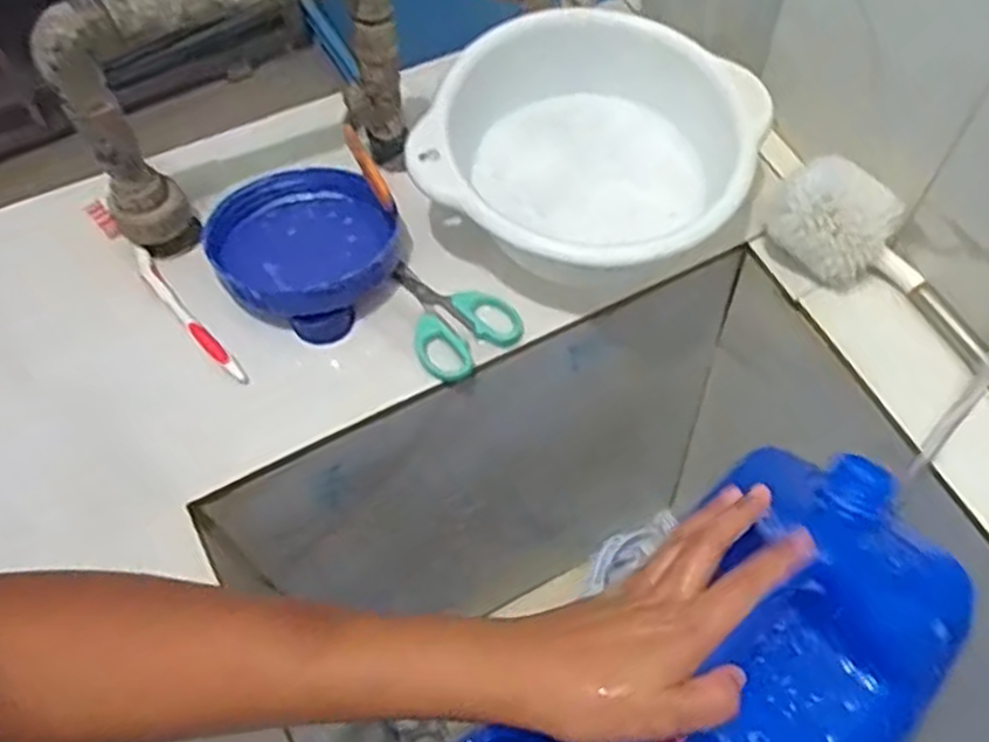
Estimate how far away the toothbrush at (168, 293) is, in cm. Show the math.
Edge pixels: (92, 203), (245, 386)
Physical size across the view ≈ 15.6 cm
Size in pixels = √((245 − 92)² + (386 − 203)²) = 239 px
Focal length ≈ 850 px
Depth = focal length × physical size ÷ size in pixels = 850 × 15.6 ÷ 239 = 55.5 cm
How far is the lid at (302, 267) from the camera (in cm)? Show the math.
Edge pixels: (204, 255), (401, 255)
Physical size across the view ≈ 13.0 cm
Size in pixels = 401 − 204 = 197 px
Depth = focal length × physical size ÷ size in pixels = 850 × 13.0 ÷ 197 = 56.1 cm
